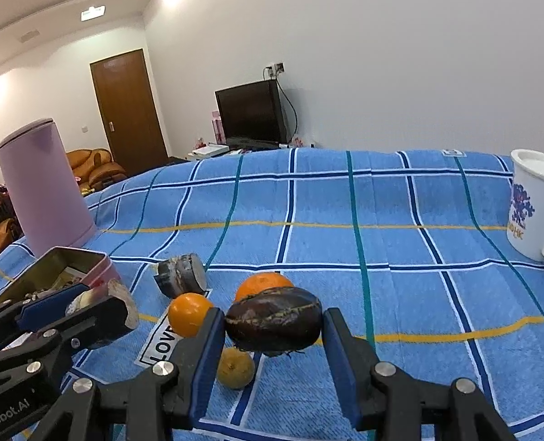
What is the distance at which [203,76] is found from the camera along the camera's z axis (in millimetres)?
2523

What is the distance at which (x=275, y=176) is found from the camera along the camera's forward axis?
14.89 inches

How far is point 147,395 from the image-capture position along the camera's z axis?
6.0cm

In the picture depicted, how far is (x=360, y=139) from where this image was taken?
1459 mm

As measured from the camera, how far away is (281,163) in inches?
15.15

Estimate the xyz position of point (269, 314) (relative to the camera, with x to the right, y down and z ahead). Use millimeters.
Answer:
(-1, 37, 104)

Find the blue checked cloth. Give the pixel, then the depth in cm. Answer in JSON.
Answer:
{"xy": [404, 293], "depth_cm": 19.9}

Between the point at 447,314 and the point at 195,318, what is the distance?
0.613 ft

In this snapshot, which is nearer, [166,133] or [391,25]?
[391,25]

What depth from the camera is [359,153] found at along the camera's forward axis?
0.361 m

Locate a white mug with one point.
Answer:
(541, 208)

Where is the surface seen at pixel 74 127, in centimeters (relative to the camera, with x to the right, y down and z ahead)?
(-295.6, -147.7, 327.2)

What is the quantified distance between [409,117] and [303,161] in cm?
109.1

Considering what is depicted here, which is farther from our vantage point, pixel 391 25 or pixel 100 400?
pixel 391 25

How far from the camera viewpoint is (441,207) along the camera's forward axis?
0.296 meters

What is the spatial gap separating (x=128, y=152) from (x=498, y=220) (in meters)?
4.604

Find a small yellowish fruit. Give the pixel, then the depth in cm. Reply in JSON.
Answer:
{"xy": [235, 368], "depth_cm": 14.9}

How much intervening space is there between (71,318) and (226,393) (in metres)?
0.104

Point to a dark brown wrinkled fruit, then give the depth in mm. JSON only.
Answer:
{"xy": [274, 325], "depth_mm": 102}

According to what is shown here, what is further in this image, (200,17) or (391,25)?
(200,17)

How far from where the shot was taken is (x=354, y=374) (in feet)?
0.237
